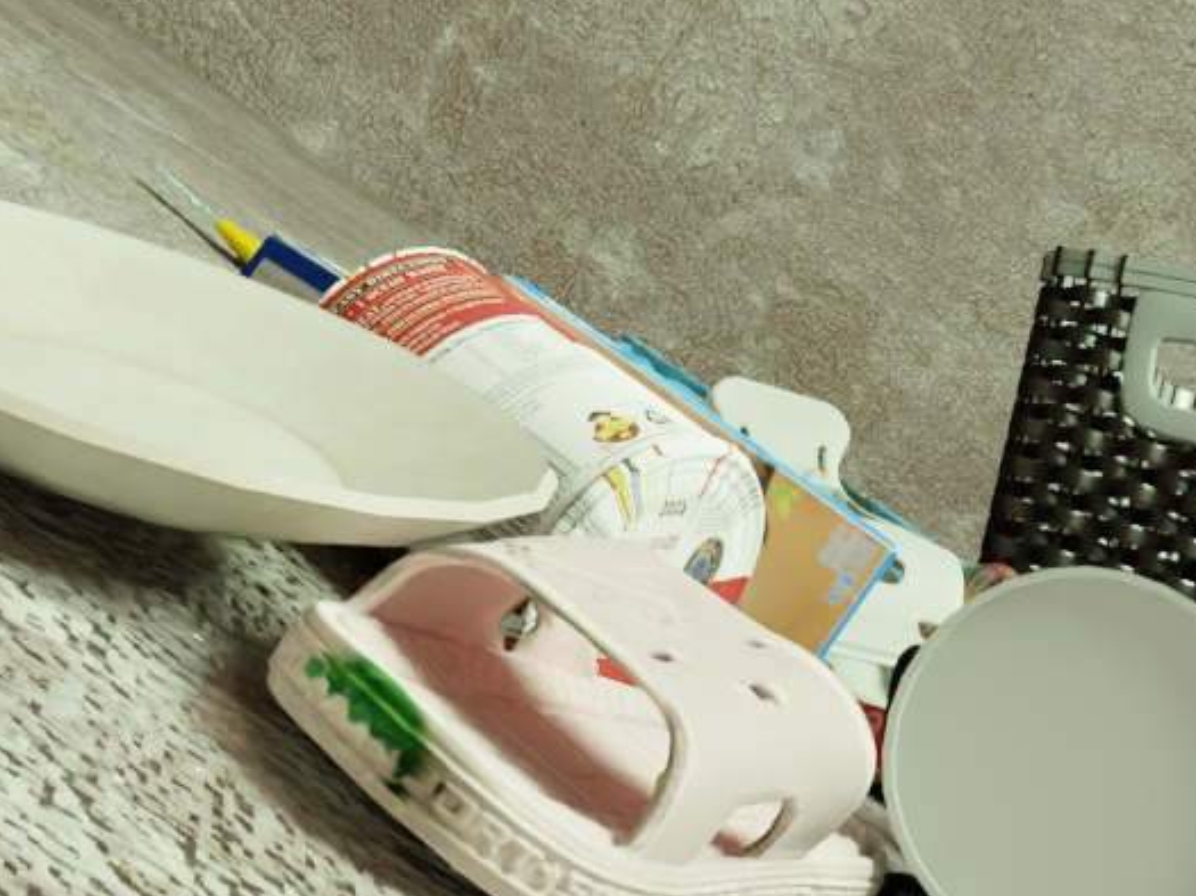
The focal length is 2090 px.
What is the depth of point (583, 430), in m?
0.53
